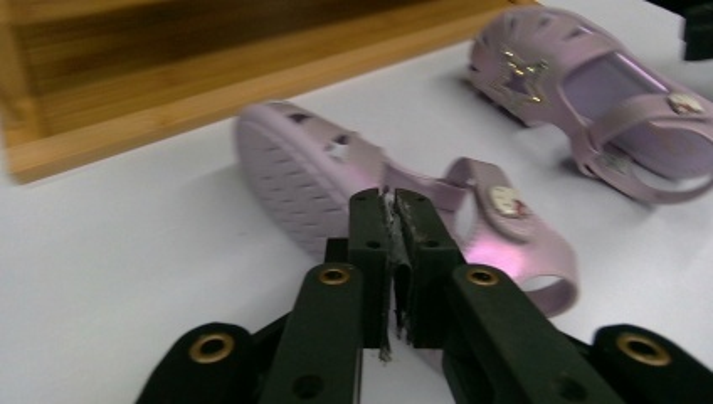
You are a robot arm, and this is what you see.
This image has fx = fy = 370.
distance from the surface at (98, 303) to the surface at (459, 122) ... 246 mm
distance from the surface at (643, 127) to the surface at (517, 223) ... 175 mm
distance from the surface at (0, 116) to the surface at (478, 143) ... 298 mm
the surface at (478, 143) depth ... 260 mm
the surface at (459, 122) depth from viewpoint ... 271 mm
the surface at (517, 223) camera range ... 127 mm
